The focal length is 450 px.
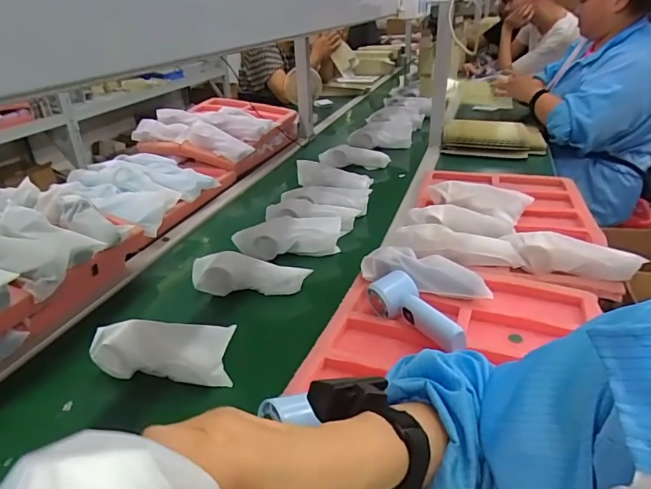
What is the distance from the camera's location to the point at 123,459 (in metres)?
0.182

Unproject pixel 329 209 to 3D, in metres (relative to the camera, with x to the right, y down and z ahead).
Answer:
(0.006, -0.071, 0.907)

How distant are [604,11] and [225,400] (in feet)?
4.730

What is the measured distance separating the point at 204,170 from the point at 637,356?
3.693ft

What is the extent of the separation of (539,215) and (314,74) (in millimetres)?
1071

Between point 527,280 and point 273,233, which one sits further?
point 273,233

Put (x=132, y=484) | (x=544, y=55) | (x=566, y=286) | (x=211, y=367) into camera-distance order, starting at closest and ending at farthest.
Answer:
1. (x=132, y=484)
2. (x=211, y=367)
3. (x=566, y=286)
4. (x=544, y=55)

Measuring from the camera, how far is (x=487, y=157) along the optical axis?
1269mm

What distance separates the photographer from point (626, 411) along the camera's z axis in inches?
8.73

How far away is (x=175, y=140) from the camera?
1201 mm

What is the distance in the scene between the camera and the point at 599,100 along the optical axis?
4.057ft

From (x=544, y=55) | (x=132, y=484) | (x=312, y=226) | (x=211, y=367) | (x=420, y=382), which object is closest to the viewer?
(x=132, y=484)

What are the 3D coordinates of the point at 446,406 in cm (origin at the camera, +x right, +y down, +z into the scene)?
(9.3, 12.5, 35.4)

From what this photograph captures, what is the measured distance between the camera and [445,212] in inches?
32.97

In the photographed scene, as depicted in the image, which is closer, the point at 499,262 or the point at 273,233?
the point at 499,262

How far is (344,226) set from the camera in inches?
36.20

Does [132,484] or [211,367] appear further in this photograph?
[211,367]

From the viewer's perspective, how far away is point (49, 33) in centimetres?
41.0

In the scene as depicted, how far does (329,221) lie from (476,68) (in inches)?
76.79

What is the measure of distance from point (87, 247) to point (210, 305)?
0.212 metres

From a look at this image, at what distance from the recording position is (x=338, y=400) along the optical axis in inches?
14.06

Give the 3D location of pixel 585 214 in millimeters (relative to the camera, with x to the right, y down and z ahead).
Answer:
(507, -58, 906)

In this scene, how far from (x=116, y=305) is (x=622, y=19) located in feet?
4.944
